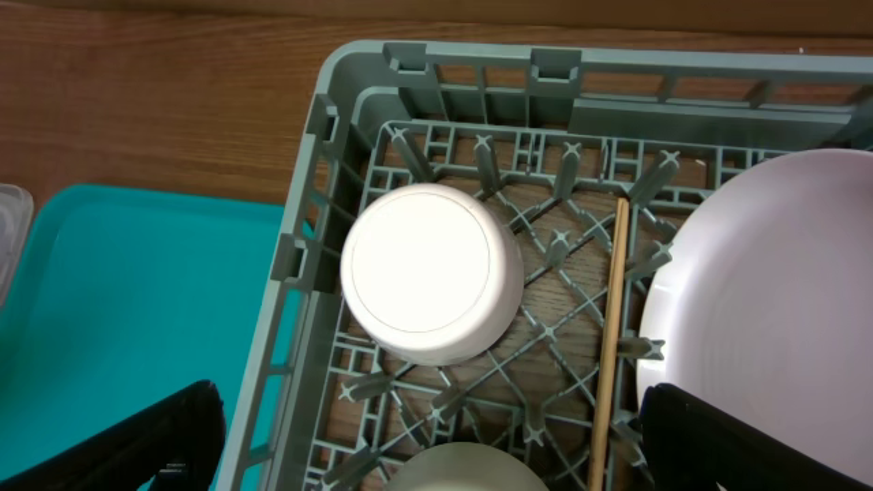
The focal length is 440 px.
[INFO] the upturned bowl est. width (inches): 4
[INFO] the upturned bowl depth estimate (inches): 10
[INFO] more remote of the plate and the chopsticks: chopsticks
